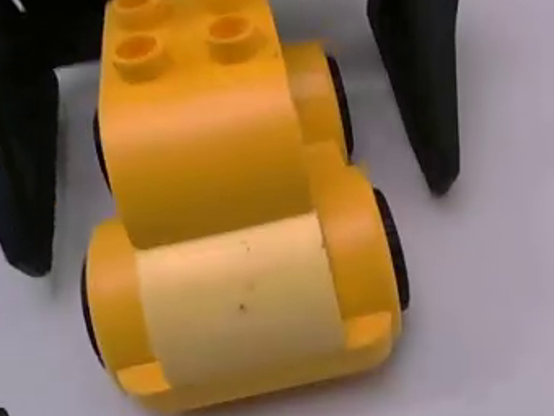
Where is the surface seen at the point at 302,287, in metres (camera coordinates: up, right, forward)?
(-0.014, 0.004, 0.109)

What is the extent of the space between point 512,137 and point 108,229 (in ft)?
0.362

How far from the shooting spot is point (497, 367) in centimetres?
12.8

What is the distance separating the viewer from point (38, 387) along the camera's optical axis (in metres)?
0.144

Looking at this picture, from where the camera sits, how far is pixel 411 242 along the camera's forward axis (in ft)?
0.504

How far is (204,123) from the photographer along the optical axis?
0.348ft

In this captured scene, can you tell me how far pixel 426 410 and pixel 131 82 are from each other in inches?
3.29

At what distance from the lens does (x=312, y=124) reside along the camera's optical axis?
13.8cm

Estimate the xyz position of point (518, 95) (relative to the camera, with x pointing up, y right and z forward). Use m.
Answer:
(0.033, 0.070, 0.182)

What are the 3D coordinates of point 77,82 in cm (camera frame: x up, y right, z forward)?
(4.3, -6.8, 22.2)

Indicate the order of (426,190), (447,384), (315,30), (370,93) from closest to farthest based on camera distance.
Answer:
(447,384)
(426,190)
(370,93)
(315,30)

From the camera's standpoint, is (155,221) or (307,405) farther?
(307,405)

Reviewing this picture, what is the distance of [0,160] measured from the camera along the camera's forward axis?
0.139 m

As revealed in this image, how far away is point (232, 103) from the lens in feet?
0.349

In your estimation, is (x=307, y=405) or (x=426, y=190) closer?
(x=307, y=405)

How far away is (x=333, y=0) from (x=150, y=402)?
0.543 ft

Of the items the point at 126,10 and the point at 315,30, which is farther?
the point at 315,30

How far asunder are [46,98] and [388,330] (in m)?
0.119

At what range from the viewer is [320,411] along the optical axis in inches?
5.08

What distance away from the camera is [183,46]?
11.7 cm

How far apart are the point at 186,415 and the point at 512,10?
166 millimetres

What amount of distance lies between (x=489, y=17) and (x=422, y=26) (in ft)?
0.270

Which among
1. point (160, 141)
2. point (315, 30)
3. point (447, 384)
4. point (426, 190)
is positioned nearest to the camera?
point (160, 141)
